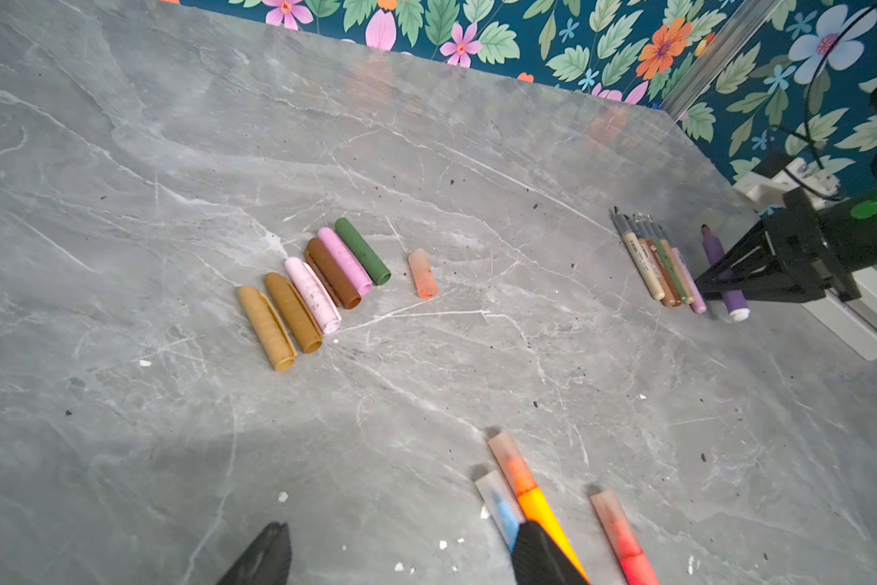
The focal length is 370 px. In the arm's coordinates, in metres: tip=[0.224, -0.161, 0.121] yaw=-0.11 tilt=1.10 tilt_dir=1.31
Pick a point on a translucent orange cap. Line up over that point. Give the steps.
Translucent orange cap: at (422, 273)
Where the gripper would land: (336, 579)
Error right in the image ≈ 0.045 m
Error up in the image ≈ 0.188 m
Image right, in the arm's axes = (cos(yaw), sin(yaw)) = (cos(-0.11), sin(-0.11)) = (0.994, -0.110)
Image up, in the arm's axes = (-sin(yaw), cos(yaw)) = (0.110, 0.994)
Move = error right × image right + error up × image up = 0.045 × (0.994, -0.110) + 0.188 × (0.110, 0.994) = (0.065, 0.182) m
Goal = tip + move = (0.224, -0.161) + (0.065, 0.182) = (0.289, 0.021) m
Distance to move = √(0.065² + 0.182²) = 0.193 m
Already lined up (within 0.02 m)? 0.193 ≥ 0.02, so no
